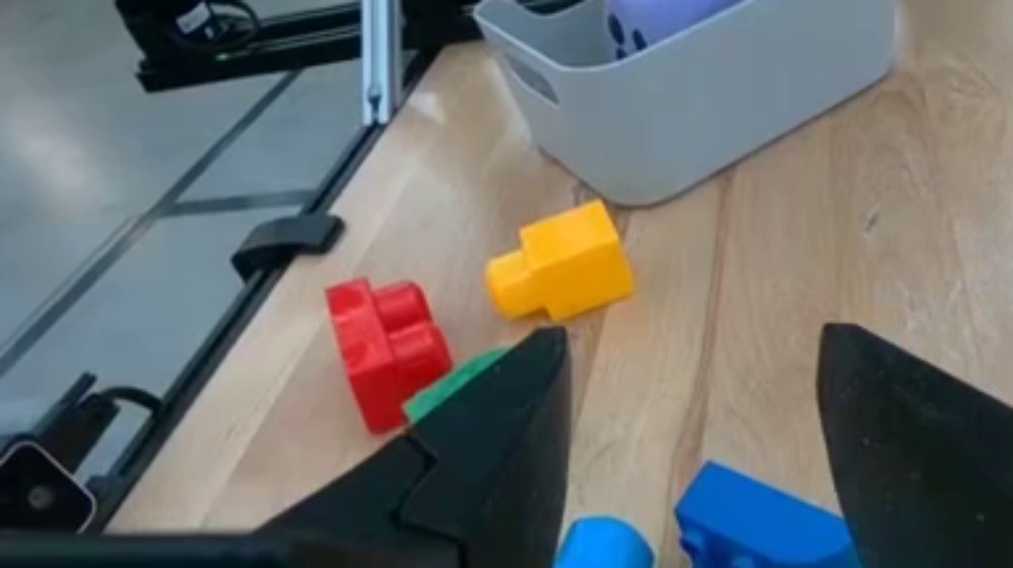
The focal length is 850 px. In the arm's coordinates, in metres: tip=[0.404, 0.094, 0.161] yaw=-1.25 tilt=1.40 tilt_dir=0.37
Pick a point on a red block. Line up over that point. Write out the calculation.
Red block: pixel (390, 343)
Going straight down, the gripper lands: below the image
Gap right in the image ≈ -0.129 m
Gap up in the image ≈ 0.171 m
Image right, in the arm's axes = (cos(yaw), sin(yaw)) = (cos(-1.25), sin(-1.25)) = (0.315, -0.949)
Image up, in the arm's axes = (-sin(yaw), cos(yaw)) = (0.949, 0.315)
Move = gap right · image right + gap up · image up = -0.129 · (0.315, -0.949) + 0.171 · (0.949, 0.315) = (0.122, 0.176) m
New position = tip + move = (0.404, 0.094) + (0.122, 0.176) = (0.526, 0.270) m
Distance to move = √(0.122² + 0.176²) = 0.214 m
Lined up already (within 0.02 m)? 0.214 ≥ 0.02, so no
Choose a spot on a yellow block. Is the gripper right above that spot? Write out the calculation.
Yellow block: pixel (567, 274)
Going straight down, the gripper lands: below the image
Gap right in the image ≈ -0.060 m
Gap up in the image ≈ 0.201 m
Image right, in the arm's axes = (cos(yaw), sin(yaw)) = (cos(-1.25), sin(-1.25)) = (0.315, -0.949)
Image up, in the arm's axes = (-sin(yaw), cos(yaw)) = (0.949, 0.315)
Move = gap right · image right + gap up · image up = -0.060 · (0.315, -0.949) + 0.201 · (0.949, 0.315) = (0.172, 0.120) m
New position = tip + move = (0.404, 0.094) + (0.172, 0.120) = (0.576, 0.214) m
Distance to move = √(0.172² + 0.120²) = 0.210 m
Lined up (within 0.02 m)? 0.210 ≥ 0.02, so no
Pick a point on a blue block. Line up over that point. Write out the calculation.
Blue block: pixel (766, 545)
Going straight down, the gripper lands: below the image
Gap right in the image ≈ 0.000 m
Gap up in the image ≈ 0.060 m
Image right, in the arm's axes = (cos(yaw), sin(yaw)) = (cos(-1.25), sin(-1.25)) = (0.315, -0.949)
Image up, in the arm's axes = (-sin(yaw), cos(yaw)) = (0.949, 0.315)
Move = gap right · image right + gap up · image up = 0.000 · (0.315, -0.949) + 0.060 · (0.949, 0.315) = (0.057, 0.019) m
New position = tip + move = (0.404, 0.094) + (0.057, 0.019) = (0.461, 0.113) m
Distance to move = √(0.057² + 0.019²) = 0.060 m
Lined up already (within 0.02 m)? 0.060 ≥ 0.02, so no
